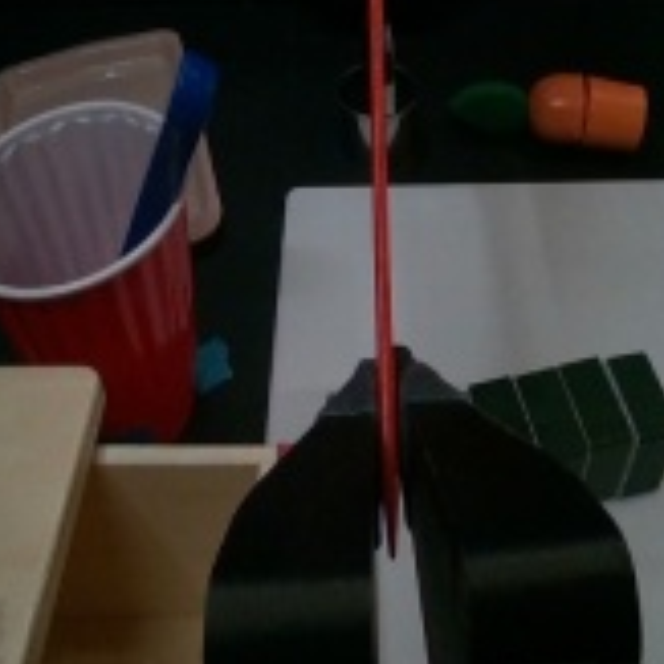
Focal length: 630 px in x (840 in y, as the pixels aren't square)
the spot at 486,213 further from lens than the spot at 515,531
(yes/no)
yes
How far away from the viewer does the spot at 474,327 sit? Reply in plain English.
The distance between the lens and the spot at 474,327 is 30.9 centimetres.
From the spot at 474,327, how far is the spot at 515,531? Reply in plain English.
As the crow flies, the spot at 474,327 to the spot at 515,531 is 23.6 centimetres.
From the camera's point of view, is the spot at 250,527 more than 6.4 centimetres away? (yes/no)
yes
Estimate how far the spot at 250,527 lies from the spot at 429,128 in the physical scene. Reply in plain English.
In the real scene, the spot at 429,128 and the spot at 250,527 are separated by 34.6 centimetres, point to point.
Where along the depth axis is the spot at 429,128, counting from the camera? Reply in plain English.
The camera's distance to the spot at 429,128 comes out to 40.0 centimetres.
